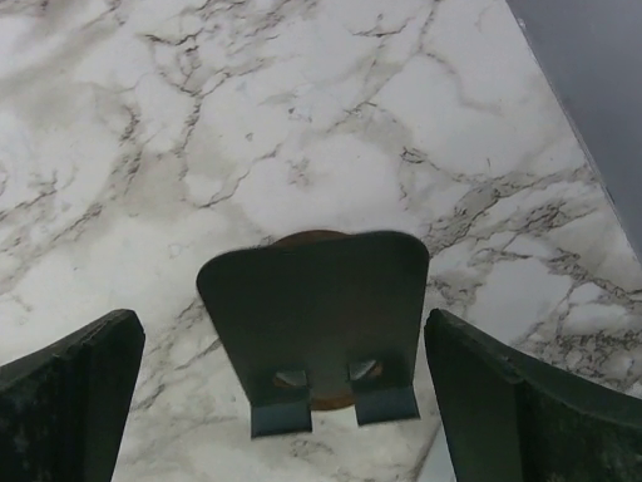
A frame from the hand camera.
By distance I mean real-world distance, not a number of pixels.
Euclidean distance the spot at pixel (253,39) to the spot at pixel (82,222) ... 5 inches
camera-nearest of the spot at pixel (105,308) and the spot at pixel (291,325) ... the spot at pixel (291,325)
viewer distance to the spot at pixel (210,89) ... 10 inches
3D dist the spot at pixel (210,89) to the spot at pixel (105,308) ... 5 inches
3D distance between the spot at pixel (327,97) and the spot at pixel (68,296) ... 7 inches
